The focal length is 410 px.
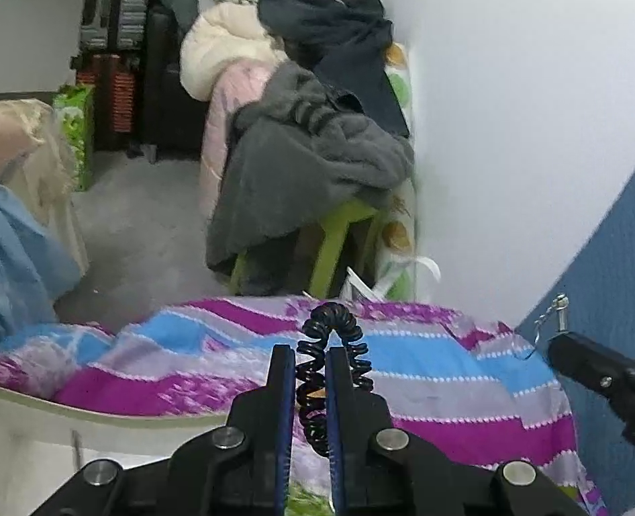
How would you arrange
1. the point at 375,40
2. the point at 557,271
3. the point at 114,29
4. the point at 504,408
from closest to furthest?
1. the point at 504,408
2. the point at 557,271
3. the point at 375,40
4. the point at 114,29

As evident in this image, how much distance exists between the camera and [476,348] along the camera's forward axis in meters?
0.56

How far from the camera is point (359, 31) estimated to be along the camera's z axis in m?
1.00

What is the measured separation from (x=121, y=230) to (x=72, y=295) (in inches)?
12.45

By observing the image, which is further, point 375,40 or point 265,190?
point 375,40

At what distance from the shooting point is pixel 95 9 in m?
1.14

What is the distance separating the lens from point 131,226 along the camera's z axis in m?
1.26

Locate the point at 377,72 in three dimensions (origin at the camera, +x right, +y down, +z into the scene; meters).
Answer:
(0.160, -0.486, 1.004)

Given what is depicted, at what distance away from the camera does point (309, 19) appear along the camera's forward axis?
0.96m

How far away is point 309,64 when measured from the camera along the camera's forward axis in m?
1.02

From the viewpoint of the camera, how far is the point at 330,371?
0.350 feet

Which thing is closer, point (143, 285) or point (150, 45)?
point (143, 285)

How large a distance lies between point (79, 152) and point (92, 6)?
549 mm

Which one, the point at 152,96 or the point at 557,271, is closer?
the point at 557,271

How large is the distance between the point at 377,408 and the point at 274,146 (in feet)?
2.56

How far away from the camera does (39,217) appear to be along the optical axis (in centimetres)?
62.3

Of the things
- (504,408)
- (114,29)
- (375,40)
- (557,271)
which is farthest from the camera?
(114,29)

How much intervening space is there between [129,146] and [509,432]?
1.65 m

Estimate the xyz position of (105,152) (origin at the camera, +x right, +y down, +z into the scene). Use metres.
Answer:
(-0.891, -0.439, 1.539)

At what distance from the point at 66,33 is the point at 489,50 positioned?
1.97 metres

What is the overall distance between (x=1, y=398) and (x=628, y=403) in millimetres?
431

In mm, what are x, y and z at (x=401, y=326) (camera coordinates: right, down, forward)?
(116, 94, 559)

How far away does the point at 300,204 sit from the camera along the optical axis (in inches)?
31.09
